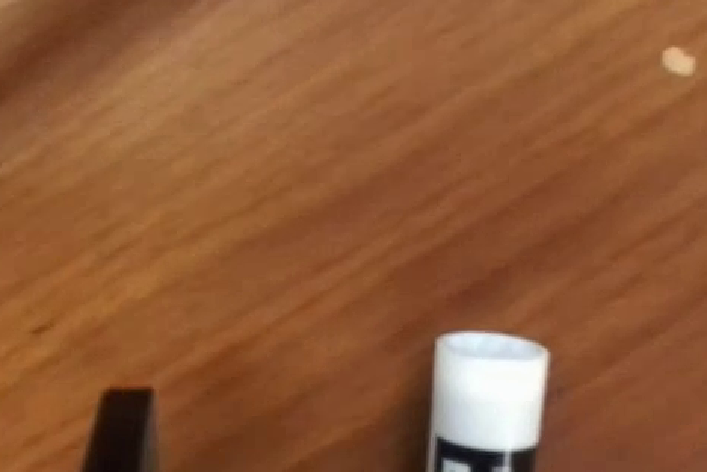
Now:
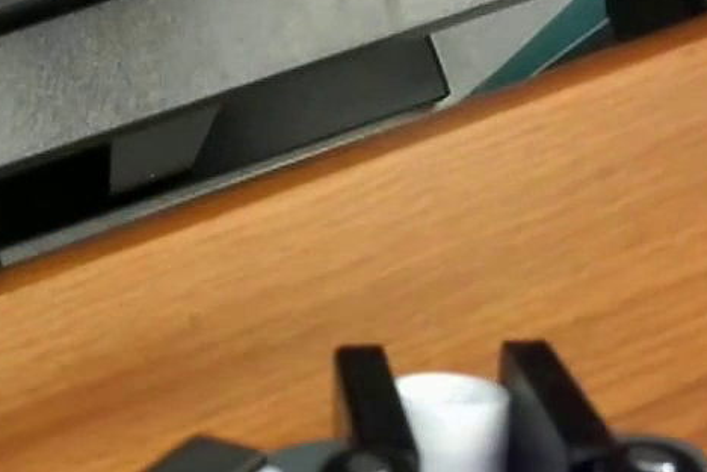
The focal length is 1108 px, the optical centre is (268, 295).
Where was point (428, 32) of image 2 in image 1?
out of view
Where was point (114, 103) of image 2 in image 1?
out of view
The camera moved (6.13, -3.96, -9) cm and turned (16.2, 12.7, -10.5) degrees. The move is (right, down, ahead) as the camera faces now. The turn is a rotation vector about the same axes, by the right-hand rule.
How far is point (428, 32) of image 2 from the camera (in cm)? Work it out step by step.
In image 1: out of view, so can't triangulate
Depth: about 34.1 cm
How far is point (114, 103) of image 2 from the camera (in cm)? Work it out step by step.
In image 1: out of view, so can't triangulate
Depth: about 31.3 cm
